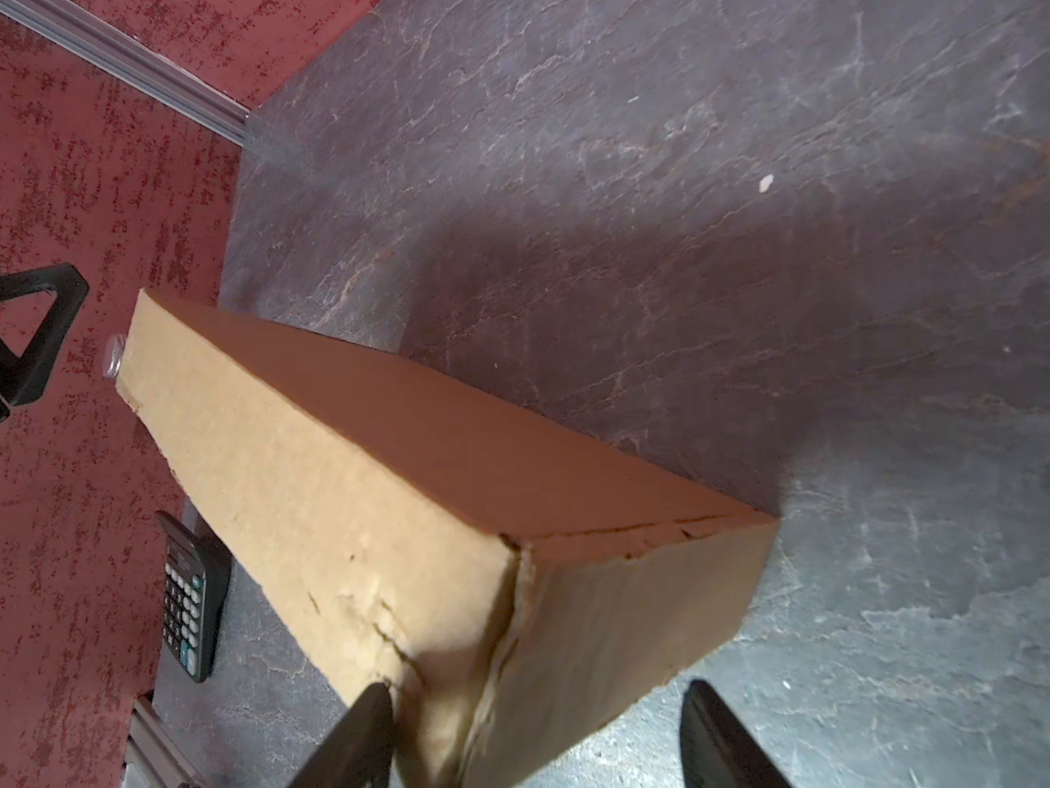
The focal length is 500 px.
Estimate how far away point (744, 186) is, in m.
0.234
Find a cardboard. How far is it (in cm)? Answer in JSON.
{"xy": [483, 563], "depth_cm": 8.7}
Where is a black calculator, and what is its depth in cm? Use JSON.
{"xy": [200, 560], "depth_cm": 48.8}
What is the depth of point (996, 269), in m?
0.174
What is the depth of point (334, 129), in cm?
50.5
